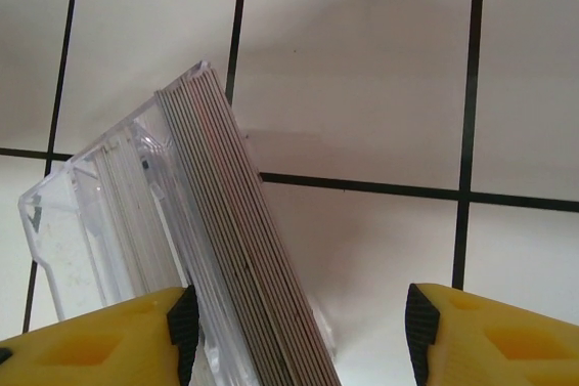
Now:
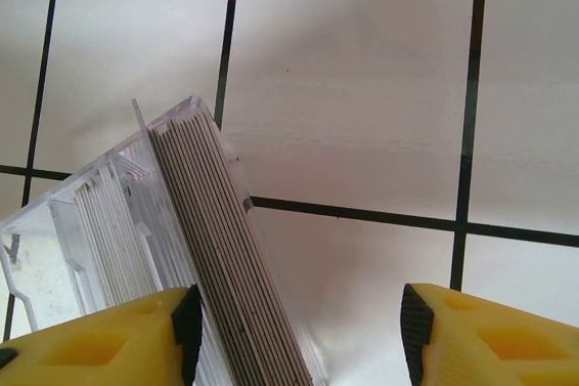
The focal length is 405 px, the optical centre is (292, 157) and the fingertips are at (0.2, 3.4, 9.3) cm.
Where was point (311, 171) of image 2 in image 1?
[319, 147]
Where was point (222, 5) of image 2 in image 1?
out of view
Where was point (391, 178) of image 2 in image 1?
[395, 153]
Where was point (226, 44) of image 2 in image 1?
[236, 28]
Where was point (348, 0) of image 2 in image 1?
out of view
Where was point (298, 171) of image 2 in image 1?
[306, 147]
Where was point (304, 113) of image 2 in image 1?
[311, 92]
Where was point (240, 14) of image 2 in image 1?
[249, 1]
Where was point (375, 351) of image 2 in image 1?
[381, 321]
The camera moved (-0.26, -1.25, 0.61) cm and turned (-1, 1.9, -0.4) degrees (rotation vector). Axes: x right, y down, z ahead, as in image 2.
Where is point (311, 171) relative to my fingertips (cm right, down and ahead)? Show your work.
Match in image 1: (319, 147)
Lens distortion: small
Corrected for the turn = (319, 147) rotated by (1, -1.9, 0.4) degrees = (306, 140)
Parallax in y = 140 - 171 = -31 px
Pixels from centre = 140 - 157 = -17 px
Depth = (focal length * move down - pixels from centre * move ahead) / parallax = (405 * (-1.25) - (-17) * 0.61) / (-31) = (-506.25 - (-10.37)) / (-31) = -495.88 / (-31) = 16.0 cm
Right of the camera = (x - centre x) * depth / focal length = (311 - 292) * 16.0 / 405 = 0.8 cm
Down from the camera = (y - centre y) * depth / focal length = (171 - 157) * 16.0 / 405 = 0.6 cm
Offset = (right, down, depth) - fingertips = (0.8, 0.6, 16.0) - (0.2, 3.4, 9.3) = (0.6, -2.8, 6.7) cm
Between the fingers? no
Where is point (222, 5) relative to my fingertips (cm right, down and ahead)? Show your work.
Match in image 1: out of view, so can't triangulate
Estimated depth ≈ 17.7 cm
Right of the camera = (x - centre x) * depth / focal length = (222 - 292) * 17.7 / 405 = -3.1 cm
Down from the camera = (y - centre y) * depth / focal length = (5 - 157) * 17.7 / 405 = -6.6 cm
Offset = (right, down, depth) - fingertips = (-3.1, -6.6, 17.7) - (0.2, 3.4, 9.3) = (-3.3, -10.0, 8.4) cm
Between the fingers? no
